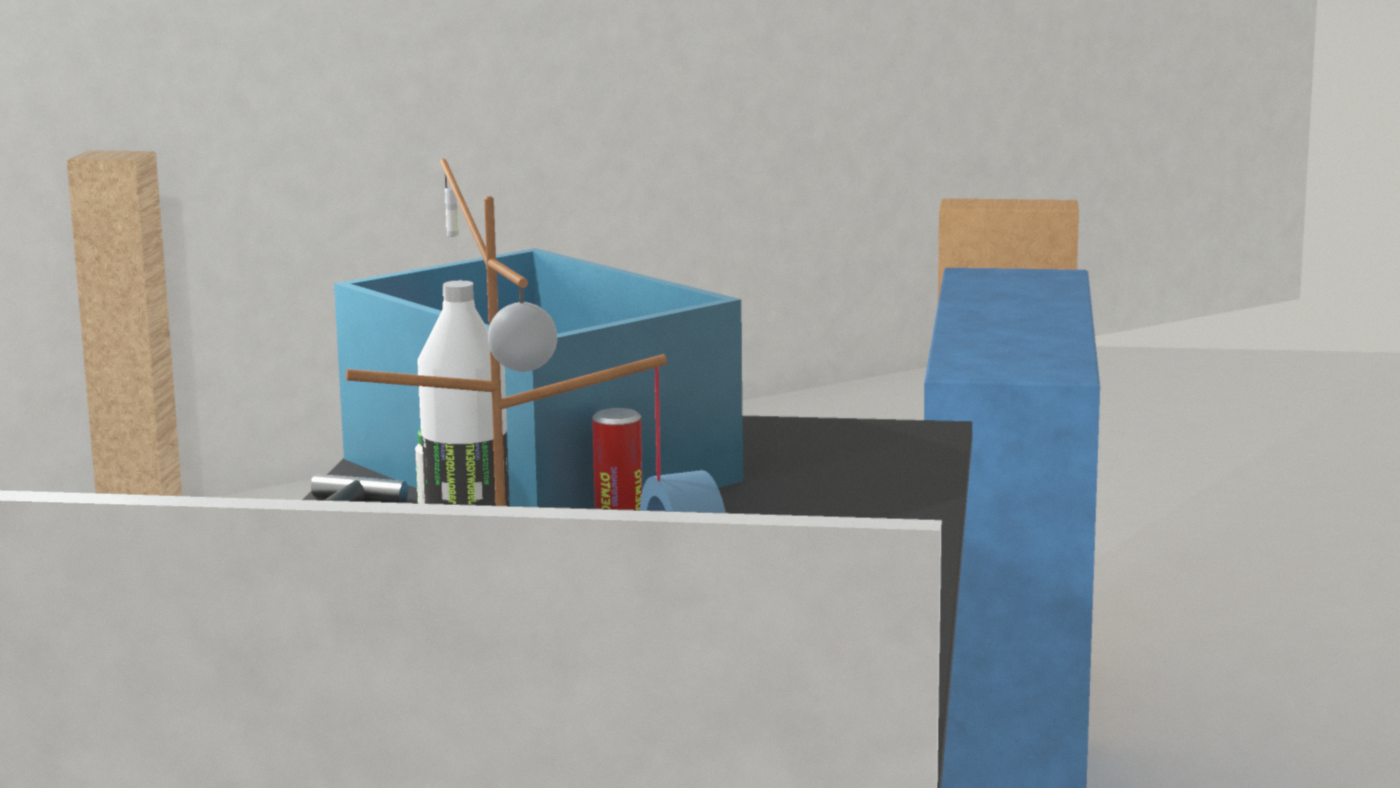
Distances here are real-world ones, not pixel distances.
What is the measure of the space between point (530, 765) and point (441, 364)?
2.759 ft

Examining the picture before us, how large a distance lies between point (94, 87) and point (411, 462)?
9.613ft

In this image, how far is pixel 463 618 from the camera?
59.85 inches

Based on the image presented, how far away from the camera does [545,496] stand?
252.6 centimetres

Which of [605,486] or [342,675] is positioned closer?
[342,675]

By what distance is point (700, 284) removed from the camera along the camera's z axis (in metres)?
6.334

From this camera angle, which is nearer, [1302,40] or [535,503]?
[535,503]

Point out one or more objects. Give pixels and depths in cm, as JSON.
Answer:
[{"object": "battery", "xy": [451, 213], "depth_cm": 212.7}]

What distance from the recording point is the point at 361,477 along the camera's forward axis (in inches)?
104.80

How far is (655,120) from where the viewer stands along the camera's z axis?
6.143m

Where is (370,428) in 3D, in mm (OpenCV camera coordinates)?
(-395, 41, 2763)

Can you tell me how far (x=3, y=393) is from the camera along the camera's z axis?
5.365m

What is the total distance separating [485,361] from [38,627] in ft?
2.693

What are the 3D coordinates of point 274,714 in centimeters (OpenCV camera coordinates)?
(-28.8, 21.7, 155.8)

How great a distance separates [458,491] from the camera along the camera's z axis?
2352mm

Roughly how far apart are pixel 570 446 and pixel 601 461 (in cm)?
4.7

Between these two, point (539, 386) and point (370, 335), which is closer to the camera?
point (539, 386)

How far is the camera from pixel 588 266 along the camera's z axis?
2851mm
